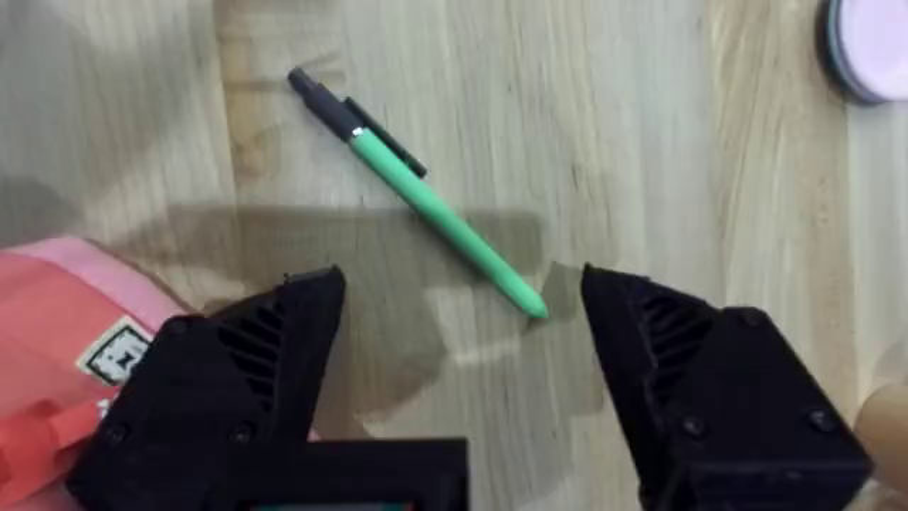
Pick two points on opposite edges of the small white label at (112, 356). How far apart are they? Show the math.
Actual size ≈ 2.0 cm
Edge pixels: (96, 375), (140, 326)
Size in the image = √((140 − 96)² + (375 − 326)²) = 66 px
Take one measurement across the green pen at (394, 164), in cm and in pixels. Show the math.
Actual size ≈ 14.3 cm
Edge pixels: (294, 70), (547, 308)
Size in the image = √((547 − 294)² + (308 − 70)²) = 347 px
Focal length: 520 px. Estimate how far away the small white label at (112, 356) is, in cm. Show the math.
Depth = focal length × actual size / size in the image = 520 × 2.0 / 66 = 15.8 cm
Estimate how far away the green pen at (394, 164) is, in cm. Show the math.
Depth = focal length × actual size / size in the image = 520 × 14.3 / 347 = 21.4 cm
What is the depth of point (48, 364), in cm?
13.4
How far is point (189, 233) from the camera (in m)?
0.194
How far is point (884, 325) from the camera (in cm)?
30.5
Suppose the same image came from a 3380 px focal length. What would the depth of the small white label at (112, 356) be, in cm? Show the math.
Depth = focal length × actual size / size in the image = 3380 × 2.0 / 66 = 102.4 cm
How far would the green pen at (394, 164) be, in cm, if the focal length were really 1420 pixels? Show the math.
Depth = focal length × actual size / size in the image = 1420 × 14.3 / 347 = 58.5 cm
